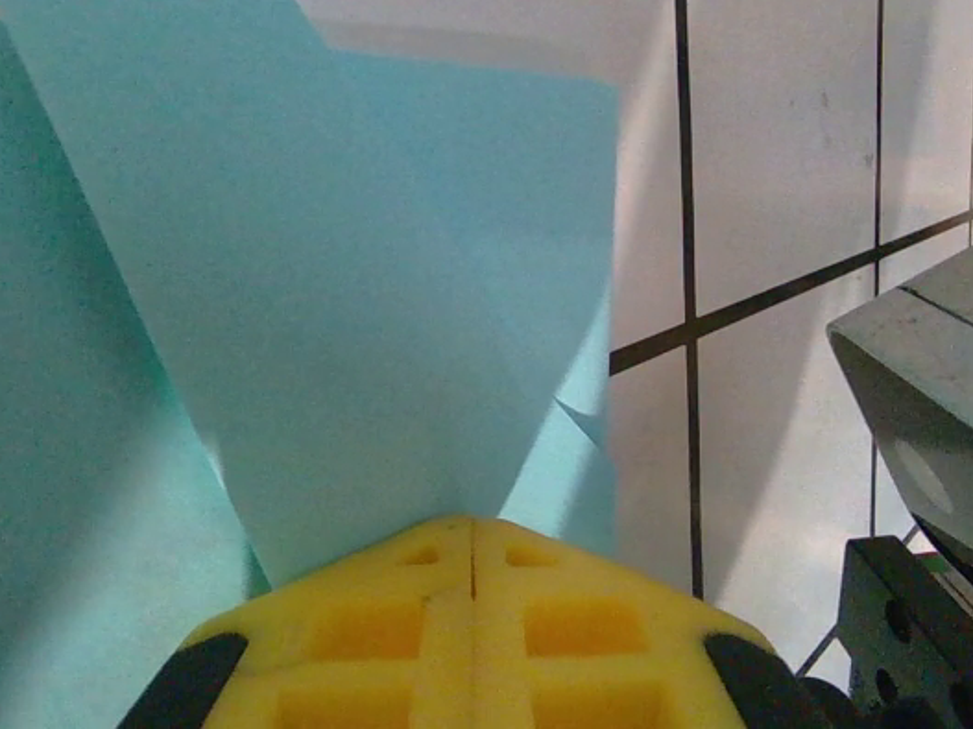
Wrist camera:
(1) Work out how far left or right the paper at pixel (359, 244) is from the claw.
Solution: Just about 1.2 cm left.
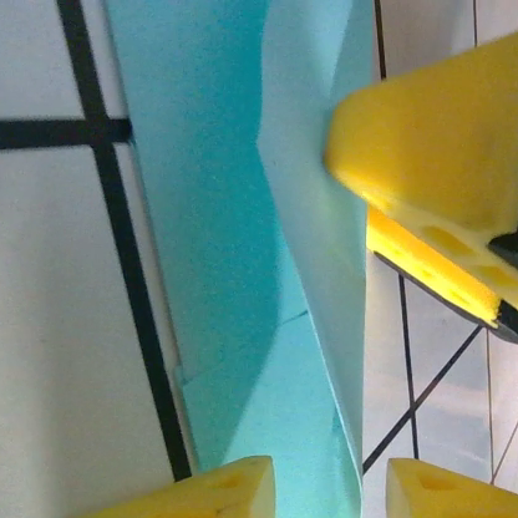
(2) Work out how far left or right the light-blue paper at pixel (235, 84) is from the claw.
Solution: Just about 1.8 cm left.
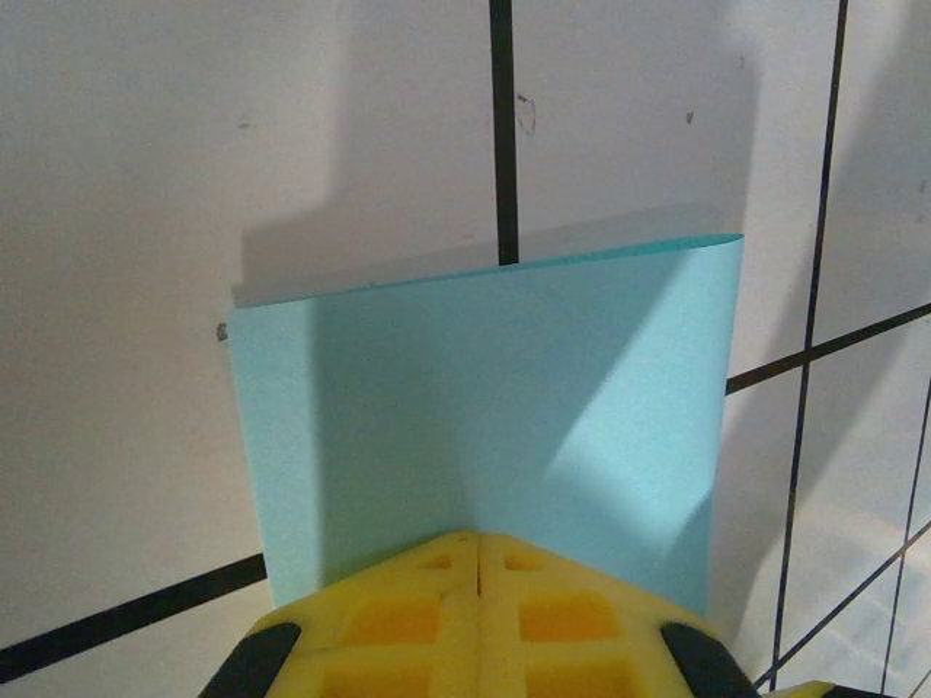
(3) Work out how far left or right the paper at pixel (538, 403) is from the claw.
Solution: Just about 1.1 cm right.
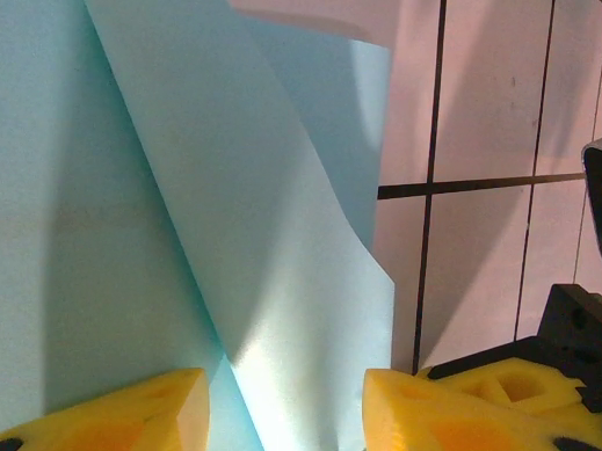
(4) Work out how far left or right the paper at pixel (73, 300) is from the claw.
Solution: Just about 3.5 cm left.
